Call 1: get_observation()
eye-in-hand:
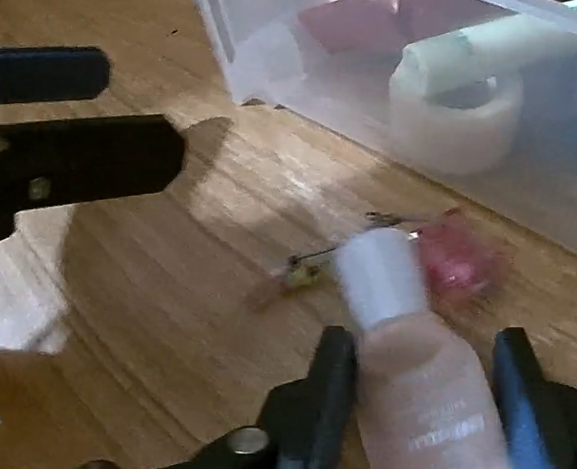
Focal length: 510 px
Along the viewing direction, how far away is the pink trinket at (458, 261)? 135 millimetres.
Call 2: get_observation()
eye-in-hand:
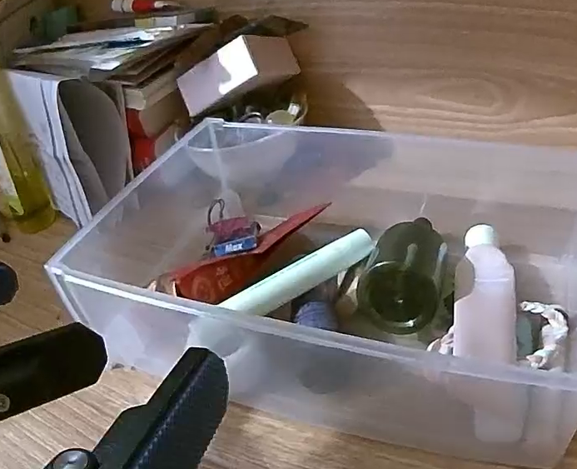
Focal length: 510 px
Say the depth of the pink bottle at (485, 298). 240 millimetres.
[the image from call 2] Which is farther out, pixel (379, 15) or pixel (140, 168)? Pixel (140, 168).
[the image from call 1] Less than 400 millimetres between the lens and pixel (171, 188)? Yes.
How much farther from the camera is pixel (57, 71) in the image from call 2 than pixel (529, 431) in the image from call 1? 290 millimetres.
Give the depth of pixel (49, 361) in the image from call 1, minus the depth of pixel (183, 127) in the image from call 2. -267 millimetres.
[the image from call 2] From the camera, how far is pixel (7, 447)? 255 millimetres.
